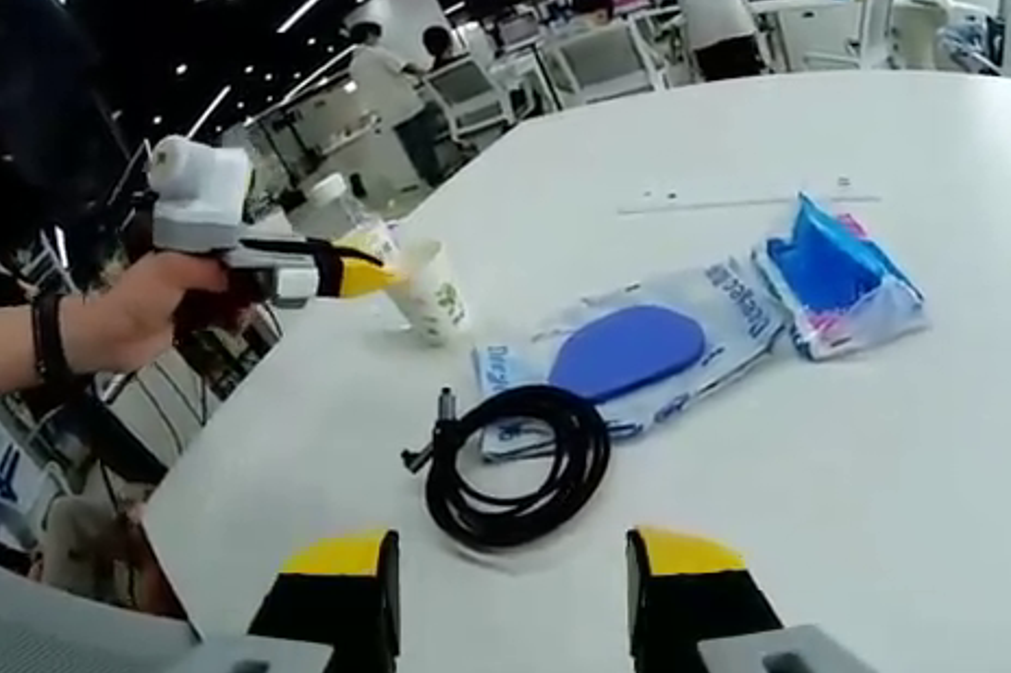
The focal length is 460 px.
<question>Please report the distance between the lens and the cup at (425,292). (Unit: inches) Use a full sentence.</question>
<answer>Seen from the camera, the cup at (425,292) lies at a depth of 15.6 inches.</answer>
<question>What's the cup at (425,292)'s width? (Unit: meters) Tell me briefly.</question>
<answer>Width-wise, the cup at (425,292) comes in at 0.057 meters.</answer>
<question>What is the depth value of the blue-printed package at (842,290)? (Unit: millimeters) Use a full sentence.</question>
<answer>The blue-printed package at (842,290) has a depth from the camera of 244 millimeters.</answer>
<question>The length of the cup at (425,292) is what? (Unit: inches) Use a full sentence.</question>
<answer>Taking its longest dimension, the cup at (425,292) measures about 3.9 inches.</answer>
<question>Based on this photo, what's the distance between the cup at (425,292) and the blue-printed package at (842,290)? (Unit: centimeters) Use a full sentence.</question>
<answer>A straight line from the cup at (425,292) to the blue-printed package at (842,290) would be 32.9 centimeters long.</answer>
